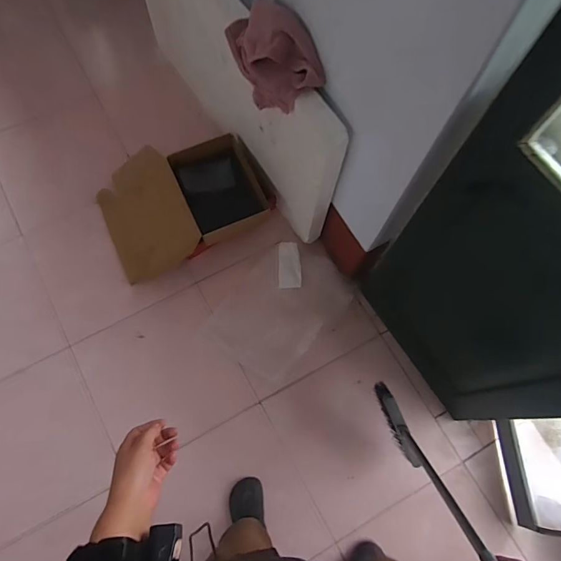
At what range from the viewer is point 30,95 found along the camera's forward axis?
6.298 ft

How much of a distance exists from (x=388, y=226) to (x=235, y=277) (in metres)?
0.649

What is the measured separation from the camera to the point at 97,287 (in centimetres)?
152.2

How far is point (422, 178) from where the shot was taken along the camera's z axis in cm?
91.8

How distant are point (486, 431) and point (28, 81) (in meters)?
2.550

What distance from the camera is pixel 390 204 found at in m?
1.083

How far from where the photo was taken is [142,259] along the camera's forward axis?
1509 millimetres

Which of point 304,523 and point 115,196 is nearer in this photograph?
point 304,523

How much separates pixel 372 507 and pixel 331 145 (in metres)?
1.178

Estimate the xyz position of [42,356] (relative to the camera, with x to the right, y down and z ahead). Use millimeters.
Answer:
(-1032, 330, 1671)

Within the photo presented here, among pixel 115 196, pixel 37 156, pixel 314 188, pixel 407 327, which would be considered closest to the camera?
pixel 314 188

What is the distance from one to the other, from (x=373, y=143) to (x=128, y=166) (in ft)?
3.277

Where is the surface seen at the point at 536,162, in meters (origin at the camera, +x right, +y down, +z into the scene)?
(0.401, -0.182, 0.650)

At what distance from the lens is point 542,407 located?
1.152 meters

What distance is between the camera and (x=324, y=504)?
1320 millimetres

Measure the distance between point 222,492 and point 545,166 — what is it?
4.133 feet

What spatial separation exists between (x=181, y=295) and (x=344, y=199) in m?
0.711

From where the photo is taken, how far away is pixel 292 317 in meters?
1.525

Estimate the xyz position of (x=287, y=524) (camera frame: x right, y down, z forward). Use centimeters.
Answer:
(2.3, 81.3, 125.8)

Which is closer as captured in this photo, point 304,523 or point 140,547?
point 140,547

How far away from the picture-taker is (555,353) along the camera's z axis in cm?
101.8

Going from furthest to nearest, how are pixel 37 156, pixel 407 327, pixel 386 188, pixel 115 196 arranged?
pixel 37 156
pixel 115 196
pixel 407 327
pixel 386 188

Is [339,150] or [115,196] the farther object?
[115,196]
